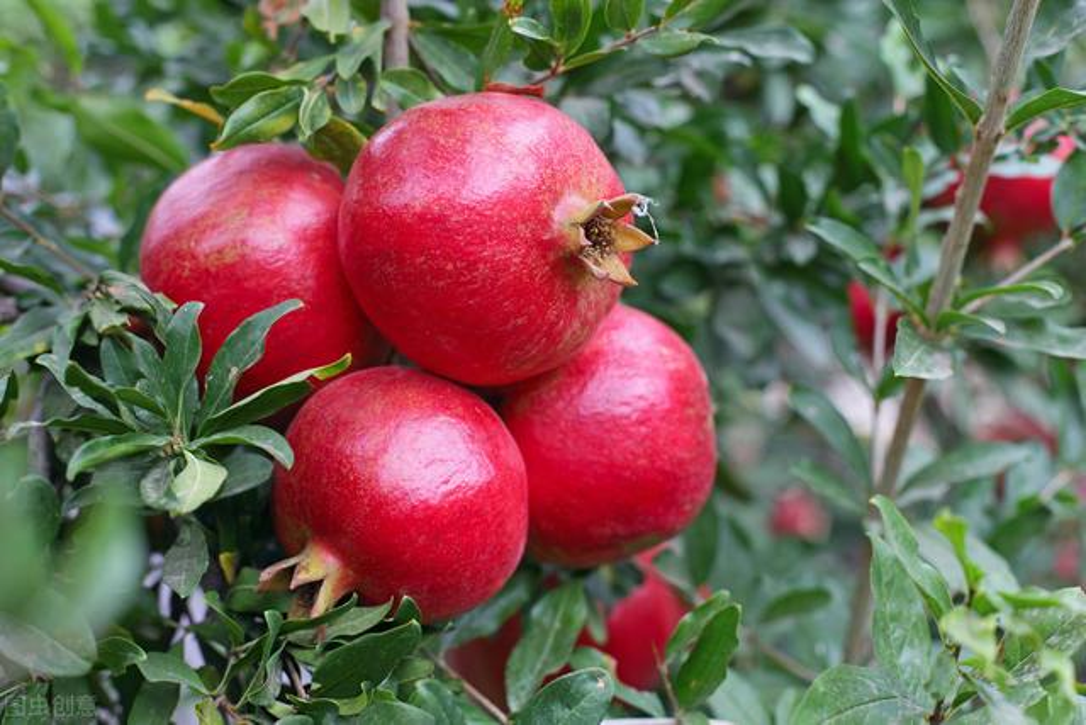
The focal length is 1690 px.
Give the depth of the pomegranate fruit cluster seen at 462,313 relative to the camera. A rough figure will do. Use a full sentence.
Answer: From the lens, the pomegranate fruit cluster seen at 462,313 is about 53 cm away.
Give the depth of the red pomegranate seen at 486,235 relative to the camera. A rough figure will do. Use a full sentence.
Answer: From the lens, the red pomegranate seen at 486,235 is about 52 cm away.
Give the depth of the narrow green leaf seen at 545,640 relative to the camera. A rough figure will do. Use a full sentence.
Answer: From the lens, the narrow green leaf seen at 545,640 is about 61 cm away.
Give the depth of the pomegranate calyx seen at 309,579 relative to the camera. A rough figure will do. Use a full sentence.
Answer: From the lens, the pomegranate calyx seen at 309,579 is about 53 cm away.
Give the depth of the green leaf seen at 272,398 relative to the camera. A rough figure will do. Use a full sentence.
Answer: From the lens, the green leaf seen at 272,398 is about 52 cm away.
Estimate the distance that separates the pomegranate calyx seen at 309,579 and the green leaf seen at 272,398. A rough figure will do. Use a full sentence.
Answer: Between the pomegranate calyx seen at 309,579 and the green leaf seen at 272,398, the distance is 6 cm.
